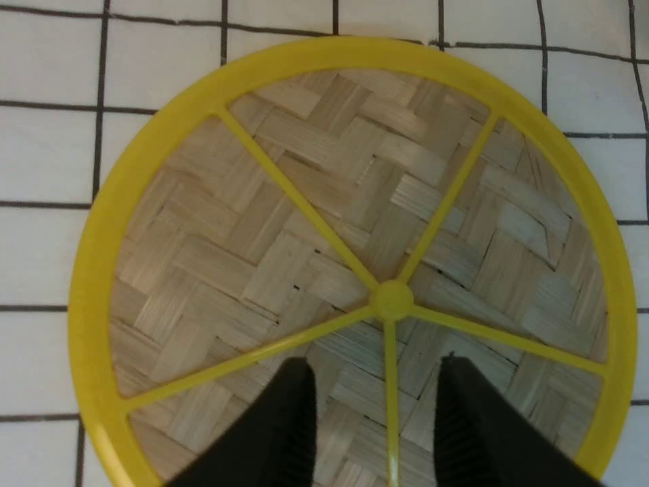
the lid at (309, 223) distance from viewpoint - 222 millimetres
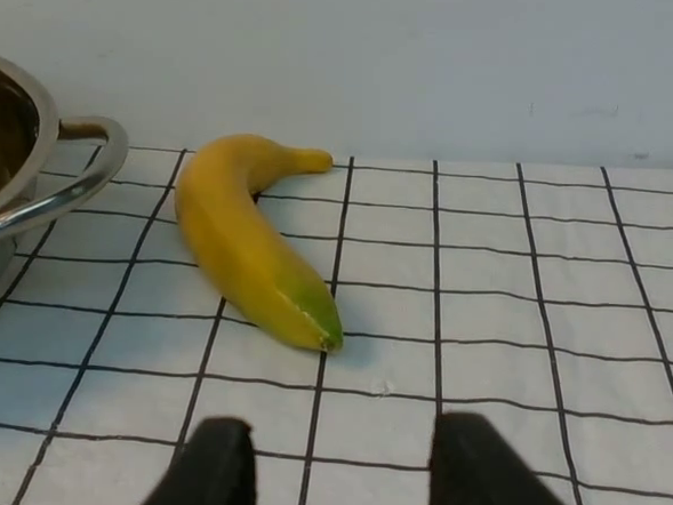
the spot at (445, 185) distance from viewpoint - 566 millimetres
